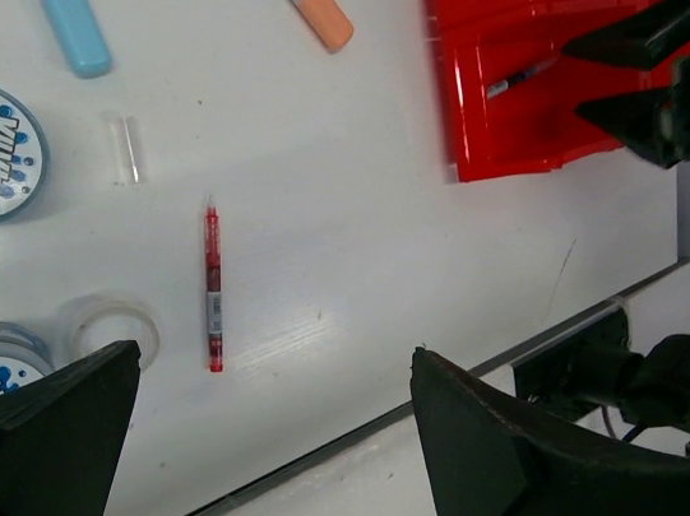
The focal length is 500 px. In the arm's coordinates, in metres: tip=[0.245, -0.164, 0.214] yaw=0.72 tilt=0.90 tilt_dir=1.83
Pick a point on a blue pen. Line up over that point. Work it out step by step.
Blue pen: pixel (69, 12)
Spot straight below the gripper: (131, 296)
Offset right in the image ≈ -0.034 m
Offset up in the image ≈ 0.163 m
Image right, in the arm's axes = (cos(yaw), sin(yaw)) = (cos(0.72), sin(0.72)) = (0.752, 0.659)
Image up, in the arm's axes = (-sin(yaw), cos(yaw)) = (-0.659, 0.752)
Move = offset right × image right + offset up × image up = -0.034 × (0.752, 0.659) + 0.163 × (-0.659, 0.752) = (-0.133, 0.100) m
New position = tip + move = (0.245, -0.164) + (-0.133, 0.100) = (0.112, -0.064) m
Distance to move = √((-0.133)² + 0.100²) = 0.166 m
Lined up already (within 0.02 m)? 0.166 ≥ 0.02, so no
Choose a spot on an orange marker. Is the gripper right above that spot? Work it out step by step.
Orange marker: pixel (315, 9)
Spot straight below the gripper: (131, 296)
Offset right in the image ≈ 0.125 m
Offset up in the image ≈ 0.198 m
Image right, in the arm's axes = (cos(yaw), sin(yaw)) = (cos(0.72), sin(0.72)) = (0.752, 0.659)
Image up, in the arm's axes = (-sin(yaw), cos(yaw)) = (-0.659, 0.752)
Move = offset right × image right + offset up × image up = 0.125 × (0.752, 0.659) + 0.198 × (-0.659, 0.752) = (-0.036, 0.231) m
New position = tip + move = (0.245, -0.164) + (-0.036, 0.231) = (0.209, 0.067) m
Distance to move = √((-0.036)² + 0.231²) = 0.234 m
Lined up (within 0.02 m)? 0.234 ≥ 0.02, so no
